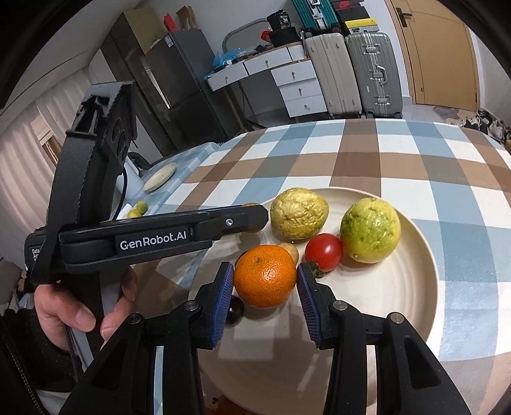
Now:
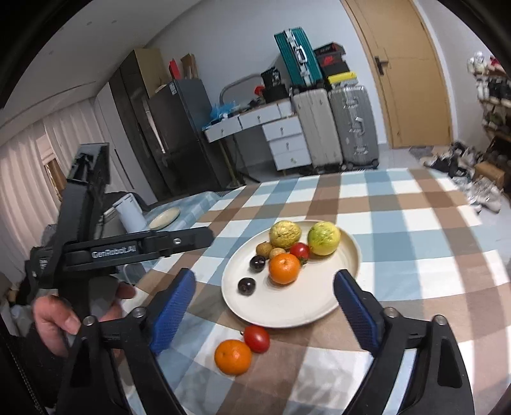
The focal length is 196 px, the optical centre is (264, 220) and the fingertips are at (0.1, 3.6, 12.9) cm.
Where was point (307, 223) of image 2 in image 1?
[336, 192]
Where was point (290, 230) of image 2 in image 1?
[309, 208]
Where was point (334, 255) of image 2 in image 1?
[384, 262]
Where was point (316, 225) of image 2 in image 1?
[363, 207]
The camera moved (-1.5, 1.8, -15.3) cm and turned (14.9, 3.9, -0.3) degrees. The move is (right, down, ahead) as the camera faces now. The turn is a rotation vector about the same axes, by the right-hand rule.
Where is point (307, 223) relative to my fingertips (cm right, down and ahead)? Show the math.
In image 1: (336, 192)
Lens distortion: small
Without the rotation = (336, 192) rotated by (-14.9, -3.9, 0.3) degrees = (321, 244)
Parallax in y = 244 - 223 = 21 px
Pixels from centre = 244 - 220 = 24 px
Depth = (focal length · move down - pixels from centre · move ahead) / parallax = (196 · 1.8 - 24 · (-15.3)) / 21 = (352.8 - (-367.2)) / 21 = 720 / 21 = 34.3 cm
Right of the camera = (x - centre x) · depth / focal length = (307 - 264) · 34.3 / 196 = 7.5 cm
Down from the camera = (y - centre y) · depth / focal length = (223 - 220) · 34.3 / 196 = 0.5 cm
Offset = (right, down, depth) - fingertips = (7.5, 0.5, 34.3) - (0.1, 3.6, 12.9) = (7.4, -3.1, 21.4) cm
Between the fingers? no
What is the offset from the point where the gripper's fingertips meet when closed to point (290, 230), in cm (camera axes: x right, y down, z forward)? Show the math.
In image 1: (309, 208)
Lens distortion: small
Without the rotation = (309, 208) rotated by (-14.9, -3.9, 0.3) degrees = (296, 260)
Parallax in y = 260 - 230 = 30 px
Pixels from centre = 260 - 220 = 40 px
Depth = (focal length · move down - pixels from centre · move ahead) / parallax = (196 · 1.8 - 40 · (-15.3)) / 30 = (352.8 - (-612)) / 30 = 964.8 / 30 = 32.2 cm
Right of the camera = (x - centre x) · depth / focal length = (290 - 264) · 32.2 / 196 = 4.3 cm
Down from the camera = (y - centre y) · depth / focal length = (230 - 220) · 32.2 / 196 = 1.6 cm
Offset = (right, down, depth) - fingertips = (4.3, 1.6, 32.2) - (0.1, 3.6, 12.9) = (4.2, -2.0, 19.3) cm
Between the fingers? no
